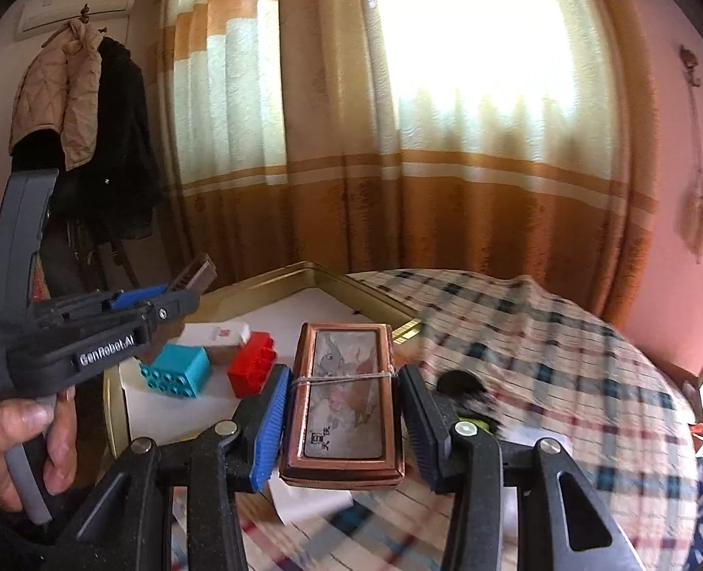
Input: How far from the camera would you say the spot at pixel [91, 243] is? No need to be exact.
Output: 0.95 m
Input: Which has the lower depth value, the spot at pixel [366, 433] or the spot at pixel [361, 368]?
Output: the spot at pixel [366, 433]
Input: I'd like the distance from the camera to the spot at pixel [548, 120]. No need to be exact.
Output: 0.44 m
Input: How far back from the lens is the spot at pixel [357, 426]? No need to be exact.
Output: 0.09 m
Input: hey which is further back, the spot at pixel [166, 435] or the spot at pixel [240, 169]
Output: the spot at pixel [240, 169]
